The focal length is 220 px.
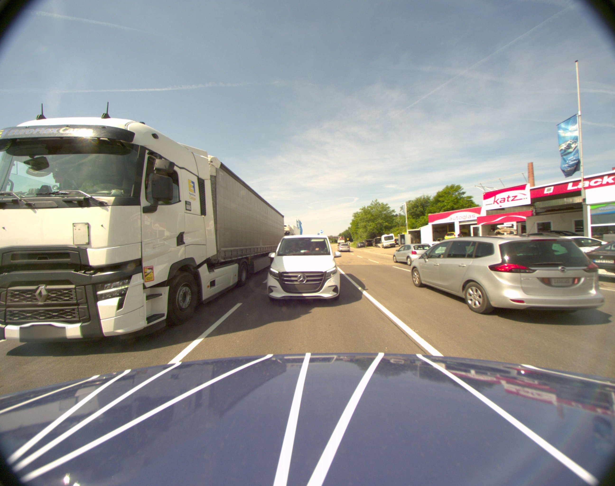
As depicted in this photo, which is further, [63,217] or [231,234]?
[231,234]

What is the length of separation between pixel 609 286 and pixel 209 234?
6921 millimetres

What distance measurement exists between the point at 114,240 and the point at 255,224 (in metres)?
6.92

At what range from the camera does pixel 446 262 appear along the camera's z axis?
5.45 m

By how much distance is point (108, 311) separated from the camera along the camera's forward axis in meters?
2.99

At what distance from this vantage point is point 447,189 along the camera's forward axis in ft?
134

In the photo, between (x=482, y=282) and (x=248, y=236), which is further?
(x=248, y=236)

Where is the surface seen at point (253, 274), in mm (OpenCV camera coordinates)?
(-2436, 1314, 9618)

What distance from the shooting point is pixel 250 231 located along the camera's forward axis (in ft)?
29.8

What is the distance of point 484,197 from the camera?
1852 centimetres

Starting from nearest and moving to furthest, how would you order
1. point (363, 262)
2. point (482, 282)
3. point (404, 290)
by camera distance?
point (482, 282)
point (404, 290)
point (363, 262)

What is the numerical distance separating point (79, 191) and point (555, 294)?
8.14 metres

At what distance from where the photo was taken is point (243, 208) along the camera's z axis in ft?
26.9

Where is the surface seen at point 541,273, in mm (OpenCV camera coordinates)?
(3516, 420, 3260)

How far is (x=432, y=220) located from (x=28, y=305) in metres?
39.0

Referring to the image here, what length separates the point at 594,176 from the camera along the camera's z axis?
42.7 feet

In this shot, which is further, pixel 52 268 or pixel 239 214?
pixel 239 214

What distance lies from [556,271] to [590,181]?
17.7 m

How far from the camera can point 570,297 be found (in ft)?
9.48

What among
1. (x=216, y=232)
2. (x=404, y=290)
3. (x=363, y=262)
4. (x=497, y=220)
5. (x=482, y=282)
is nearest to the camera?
(x=482, y=282)

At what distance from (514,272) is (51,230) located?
7.11m

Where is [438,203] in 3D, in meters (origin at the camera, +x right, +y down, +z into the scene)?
(26.10, -8.50, 43.44)

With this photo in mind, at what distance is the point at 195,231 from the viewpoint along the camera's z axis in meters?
4.90
